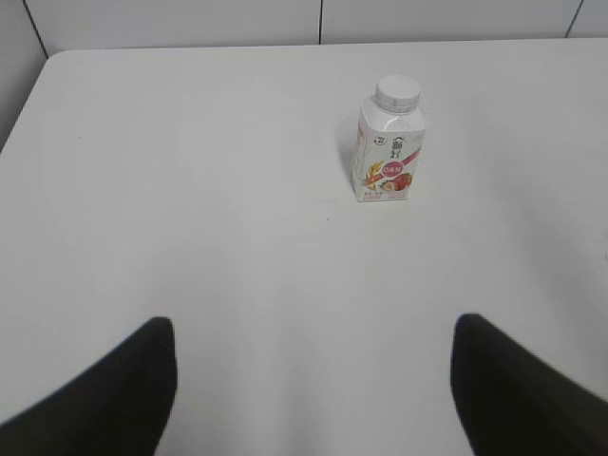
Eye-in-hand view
the bottle near 387,152 depth value	0.427 metres.
line length the bottle near 387,152 to the spot at pixel 503,186	0.157 metres.
viewer distance to the spot at pixel 403,429	0.332 metres.
